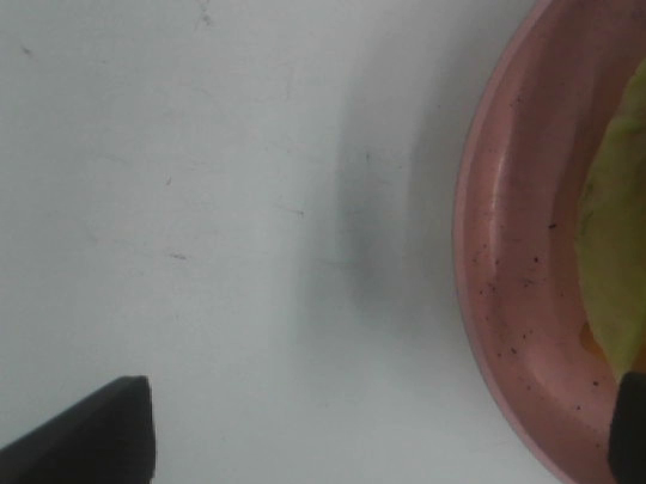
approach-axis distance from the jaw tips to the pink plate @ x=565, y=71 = 0.101 meters.
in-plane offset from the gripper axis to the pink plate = Right by 0.061 meters, then up by 0.061 meters.
